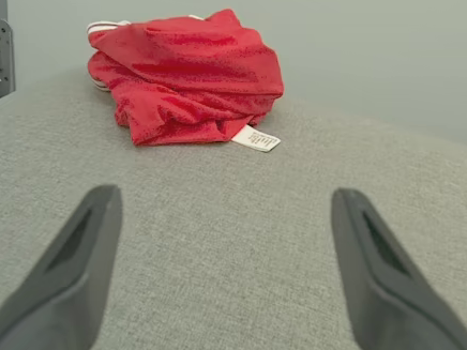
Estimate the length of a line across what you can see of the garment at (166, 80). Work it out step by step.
True size: about 13.5 cm
Edges: (106, 87), (279, 69)
Size in pixels = sqrt((279 - 106)^2 + (87 - 69)^2) = 174 px
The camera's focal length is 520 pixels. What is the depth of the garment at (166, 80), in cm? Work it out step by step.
Depth = focal length * true size / size in pixels = 520 * 13.5 / 174 = 40.3 cm
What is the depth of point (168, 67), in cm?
38.6
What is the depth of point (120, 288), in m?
0.26
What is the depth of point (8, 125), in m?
0.39
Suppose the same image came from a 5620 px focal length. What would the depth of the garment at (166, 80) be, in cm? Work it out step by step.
Depth = focal length * true size / size in pixels = 5620 * 13.5 / 174 = 436.0 cm
